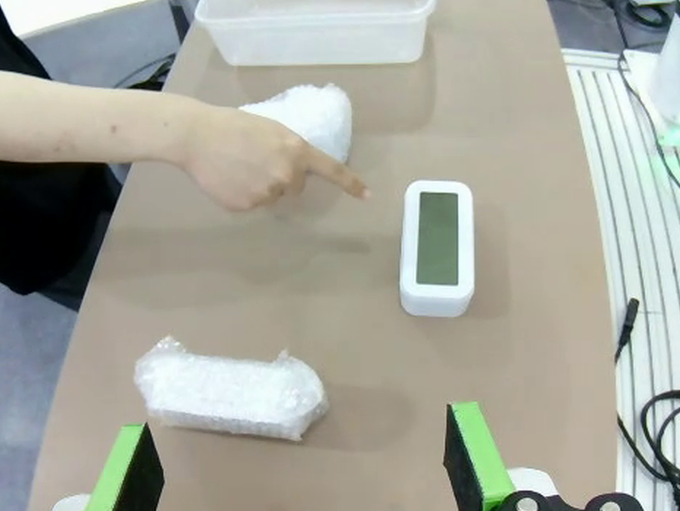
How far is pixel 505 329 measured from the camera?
514 millimetres

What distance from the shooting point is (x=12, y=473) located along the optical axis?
140.1cm

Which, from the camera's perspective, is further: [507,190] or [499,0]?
[499,0]

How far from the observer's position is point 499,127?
2.110 ft

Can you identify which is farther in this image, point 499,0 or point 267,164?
point 499,0

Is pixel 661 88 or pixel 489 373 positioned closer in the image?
pixel 489 373

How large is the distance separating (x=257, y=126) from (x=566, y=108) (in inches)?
17.24

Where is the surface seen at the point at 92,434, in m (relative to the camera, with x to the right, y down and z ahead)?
(-0.262, 0.190, 0.501)

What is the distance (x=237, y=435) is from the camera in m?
0.489

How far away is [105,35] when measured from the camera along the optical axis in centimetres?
239.9

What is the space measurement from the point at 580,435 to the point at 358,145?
41.9 cm

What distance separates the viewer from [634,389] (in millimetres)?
589

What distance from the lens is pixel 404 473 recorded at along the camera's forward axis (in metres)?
0.455

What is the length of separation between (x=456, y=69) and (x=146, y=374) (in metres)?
0.561

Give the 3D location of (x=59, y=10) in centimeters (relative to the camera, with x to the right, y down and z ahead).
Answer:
(-60.5, -55.0, 96.9)

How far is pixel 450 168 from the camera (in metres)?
0.618

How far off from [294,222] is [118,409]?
11.23 inches
